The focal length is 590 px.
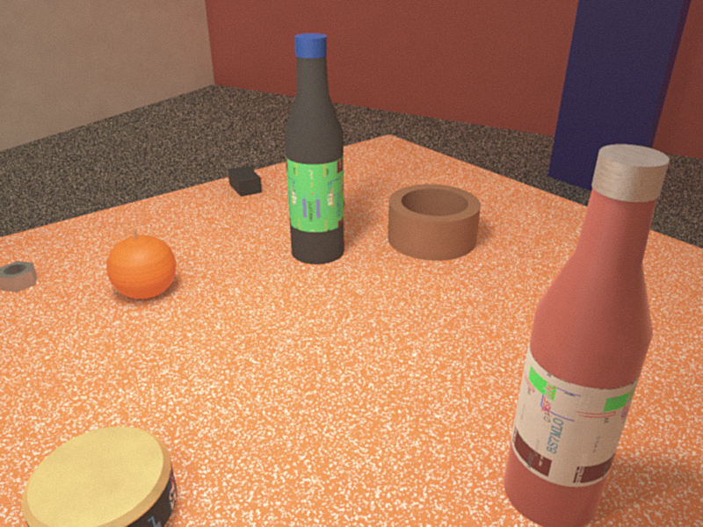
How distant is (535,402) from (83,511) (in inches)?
10.36

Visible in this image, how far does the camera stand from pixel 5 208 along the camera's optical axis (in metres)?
2.32

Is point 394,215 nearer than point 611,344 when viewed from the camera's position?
No

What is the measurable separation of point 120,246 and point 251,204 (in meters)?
0.24

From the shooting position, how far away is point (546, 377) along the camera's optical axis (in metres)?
0.32

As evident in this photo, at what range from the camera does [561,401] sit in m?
0.32

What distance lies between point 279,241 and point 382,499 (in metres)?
0.37

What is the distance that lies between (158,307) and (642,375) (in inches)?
17.28

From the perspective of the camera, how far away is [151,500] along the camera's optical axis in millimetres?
345

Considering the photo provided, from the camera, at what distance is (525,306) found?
0.57 metres

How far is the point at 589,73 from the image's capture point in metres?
2.30

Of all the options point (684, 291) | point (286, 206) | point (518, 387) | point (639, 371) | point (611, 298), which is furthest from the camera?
point (286, 206)

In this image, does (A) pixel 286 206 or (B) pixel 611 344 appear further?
(A) pixel 286 206

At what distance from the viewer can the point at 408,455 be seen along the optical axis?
1.363ft

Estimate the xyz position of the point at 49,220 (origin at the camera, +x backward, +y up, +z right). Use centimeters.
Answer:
(-222.3, 16.0, -113.5)

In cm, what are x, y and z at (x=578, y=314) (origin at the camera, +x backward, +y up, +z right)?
(-29.7, -2.5, 11.4)

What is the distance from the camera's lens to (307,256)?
0.64 m
